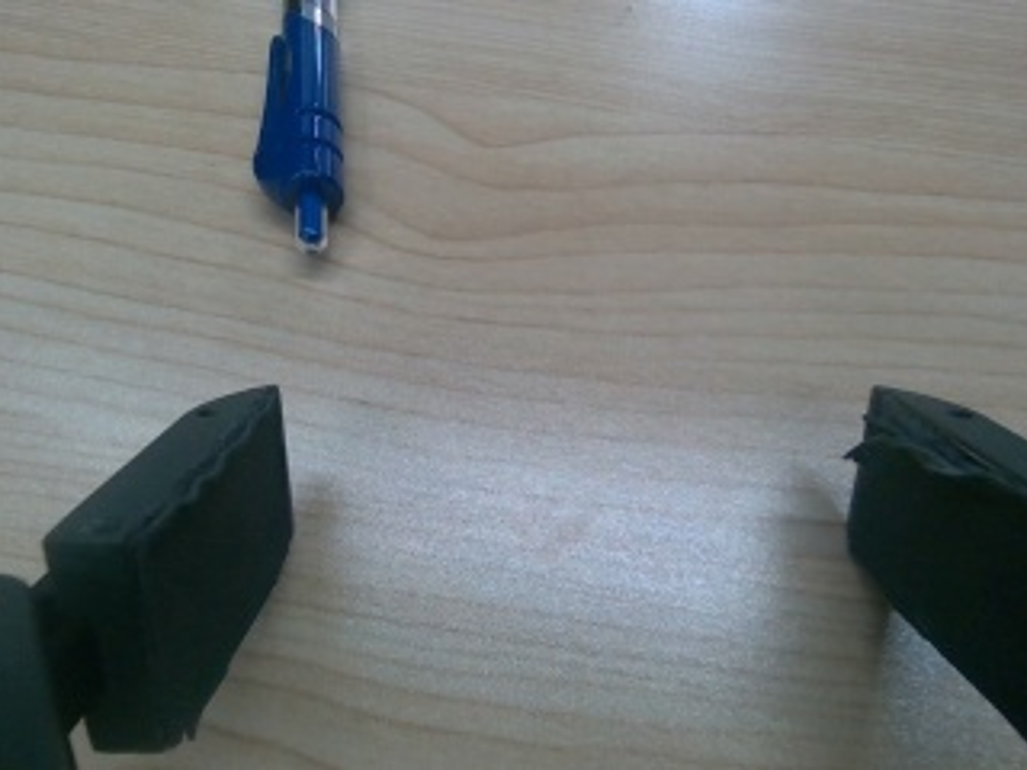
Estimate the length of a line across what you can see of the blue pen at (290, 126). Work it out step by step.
Actual span ~ 1.6 cm
Opposite edges: (261, 126), (341, 126)
Apparent span = 341 - 261 = 80 px
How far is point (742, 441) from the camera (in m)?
0.112
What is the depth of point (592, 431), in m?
0.112
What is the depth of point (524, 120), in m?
0.143
